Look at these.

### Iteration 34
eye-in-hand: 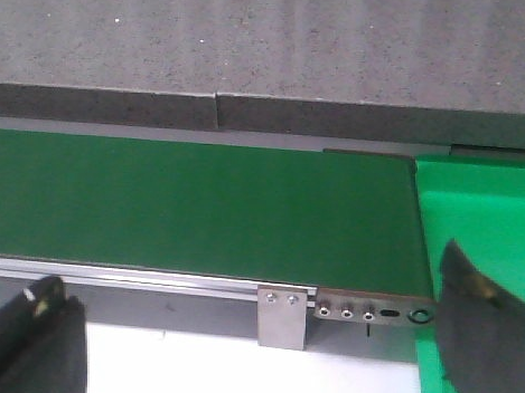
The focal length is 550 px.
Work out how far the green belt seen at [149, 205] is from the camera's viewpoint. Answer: ~43.3 centimetres
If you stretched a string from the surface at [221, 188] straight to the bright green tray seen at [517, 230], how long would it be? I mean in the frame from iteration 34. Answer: ~27.5 centimetres
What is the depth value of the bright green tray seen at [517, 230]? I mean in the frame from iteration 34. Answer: ~51.3 centimetres

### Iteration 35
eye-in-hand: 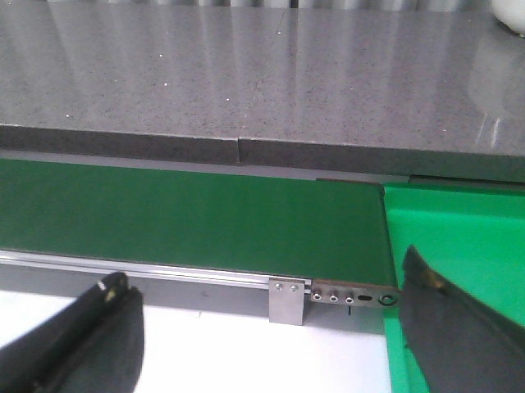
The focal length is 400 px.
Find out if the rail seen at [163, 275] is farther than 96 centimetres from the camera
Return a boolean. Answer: false
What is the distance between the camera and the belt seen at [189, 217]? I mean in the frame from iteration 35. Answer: ~43.8 centimetres
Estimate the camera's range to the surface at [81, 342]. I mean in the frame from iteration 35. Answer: ~8.4 centimetres
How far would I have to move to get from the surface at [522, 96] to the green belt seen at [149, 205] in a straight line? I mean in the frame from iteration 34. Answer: ~34.8 centimetres
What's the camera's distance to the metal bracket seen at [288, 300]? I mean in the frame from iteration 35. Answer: ~38.9 centimetres
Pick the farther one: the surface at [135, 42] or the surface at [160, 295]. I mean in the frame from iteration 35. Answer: the surface at [135, 42]
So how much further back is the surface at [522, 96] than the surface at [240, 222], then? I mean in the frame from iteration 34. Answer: ~8.9 centimetres
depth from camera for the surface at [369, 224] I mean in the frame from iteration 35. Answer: ~42.6 centimetres
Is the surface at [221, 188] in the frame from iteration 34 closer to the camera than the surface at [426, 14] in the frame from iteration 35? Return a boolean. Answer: true
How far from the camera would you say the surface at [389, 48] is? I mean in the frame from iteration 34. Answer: ~58.8 centimetres
